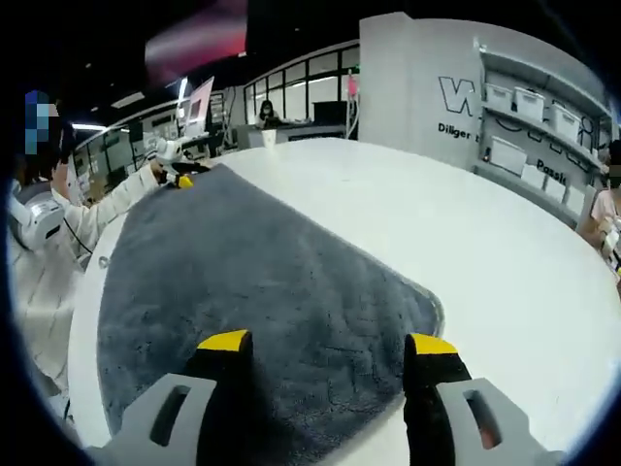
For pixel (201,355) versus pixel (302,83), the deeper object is pixel (302,83).
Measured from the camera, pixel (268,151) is 79.3 cm away.
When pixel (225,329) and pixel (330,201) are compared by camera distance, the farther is pixel (330,201).
